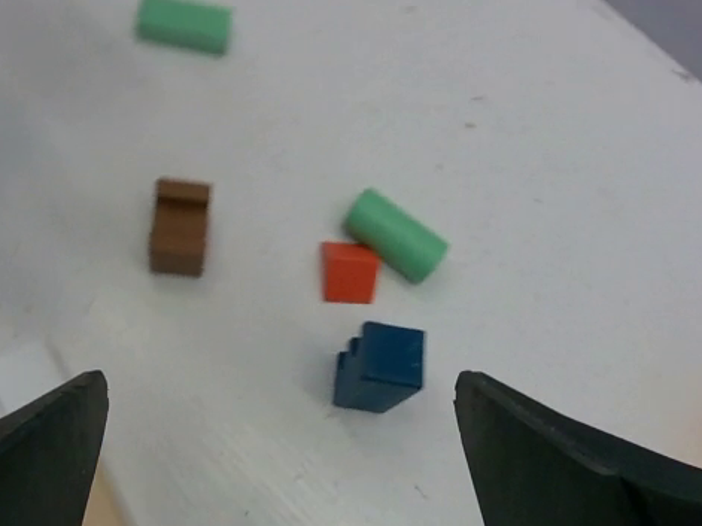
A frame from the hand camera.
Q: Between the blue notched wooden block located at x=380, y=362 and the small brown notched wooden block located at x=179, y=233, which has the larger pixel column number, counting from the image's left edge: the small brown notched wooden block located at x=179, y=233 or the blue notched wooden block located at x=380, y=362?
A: the blue notched wooden block
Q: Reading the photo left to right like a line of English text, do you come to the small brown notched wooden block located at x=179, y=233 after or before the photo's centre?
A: before
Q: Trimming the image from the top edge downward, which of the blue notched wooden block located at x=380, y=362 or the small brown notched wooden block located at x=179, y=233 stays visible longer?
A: the blue notched wooden block
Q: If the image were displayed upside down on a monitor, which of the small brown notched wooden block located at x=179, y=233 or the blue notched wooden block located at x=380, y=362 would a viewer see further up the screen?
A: the blue notched wooden block
